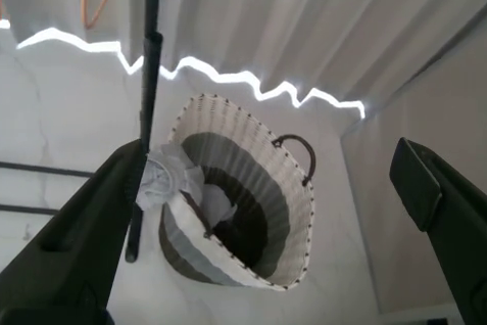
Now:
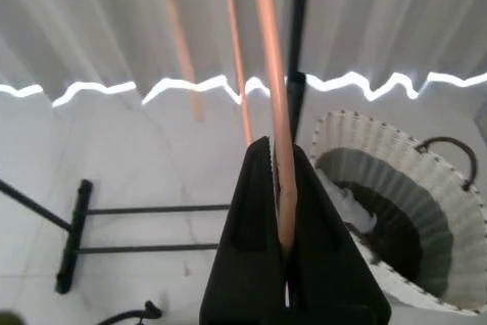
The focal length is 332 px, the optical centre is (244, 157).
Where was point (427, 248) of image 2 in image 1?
[271, 238]
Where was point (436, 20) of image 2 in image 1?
[321, 41]
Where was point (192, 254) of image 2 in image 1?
[37, 218]
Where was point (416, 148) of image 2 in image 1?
[272, 142]
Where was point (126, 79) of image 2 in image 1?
[0, 16]
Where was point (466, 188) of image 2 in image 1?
[304, 183]
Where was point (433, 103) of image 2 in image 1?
[311, 116]
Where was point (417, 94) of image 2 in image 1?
[299, 104]
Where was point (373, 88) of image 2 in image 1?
[262, 90]
